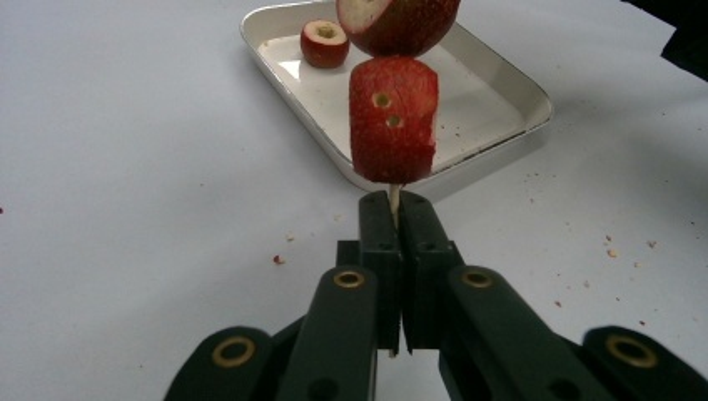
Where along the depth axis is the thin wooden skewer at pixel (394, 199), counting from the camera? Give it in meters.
0.096
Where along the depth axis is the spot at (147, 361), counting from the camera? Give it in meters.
0.112
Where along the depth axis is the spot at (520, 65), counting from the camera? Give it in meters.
0.278
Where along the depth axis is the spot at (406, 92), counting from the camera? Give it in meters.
0.079
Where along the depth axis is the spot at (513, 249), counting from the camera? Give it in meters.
0.167
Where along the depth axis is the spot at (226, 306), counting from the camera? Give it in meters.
0.126
